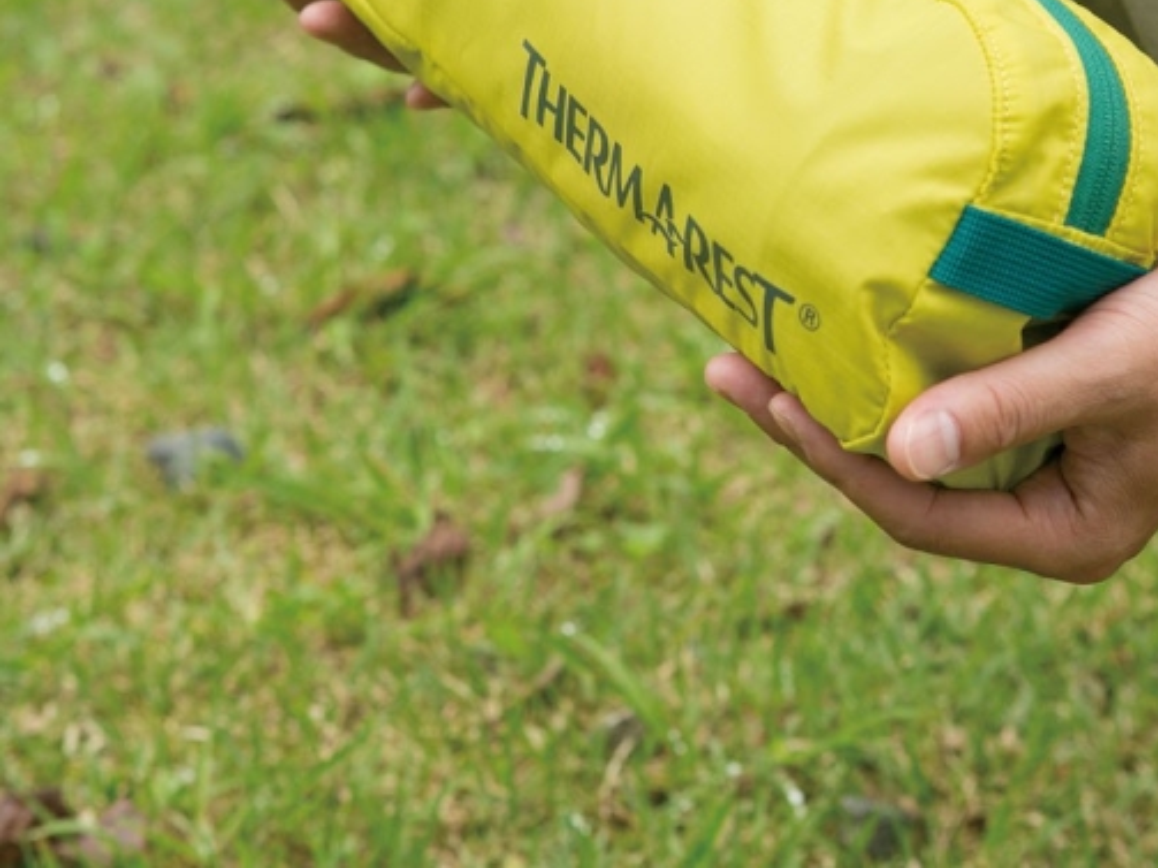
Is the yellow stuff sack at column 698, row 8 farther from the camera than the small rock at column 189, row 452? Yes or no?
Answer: no
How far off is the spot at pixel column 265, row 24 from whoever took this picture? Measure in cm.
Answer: 155.7 cm
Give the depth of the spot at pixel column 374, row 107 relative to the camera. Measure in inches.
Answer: 56.8 in
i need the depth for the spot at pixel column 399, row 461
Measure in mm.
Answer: 1170 mm
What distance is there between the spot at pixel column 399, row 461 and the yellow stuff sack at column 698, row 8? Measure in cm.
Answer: 43.8 cm
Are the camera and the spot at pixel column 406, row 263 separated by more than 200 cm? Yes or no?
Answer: no
